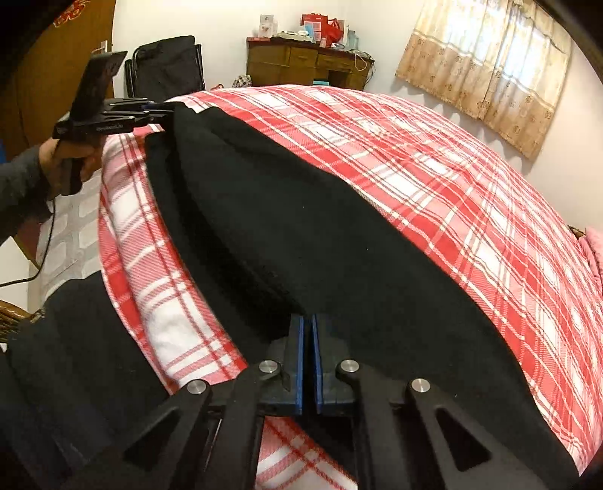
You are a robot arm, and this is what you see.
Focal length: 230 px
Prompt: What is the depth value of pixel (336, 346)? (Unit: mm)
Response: ~91 mm

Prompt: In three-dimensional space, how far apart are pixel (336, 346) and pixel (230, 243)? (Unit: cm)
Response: ~9.8 cm

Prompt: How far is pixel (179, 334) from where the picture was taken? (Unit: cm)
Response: ~12.7 cm

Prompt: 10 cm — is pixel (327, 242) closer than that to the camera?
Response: no

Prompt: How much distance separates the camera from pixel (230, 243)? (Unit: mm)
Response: ~149 mm

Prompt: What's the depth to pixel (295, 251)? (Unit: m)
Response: ~0.159 m

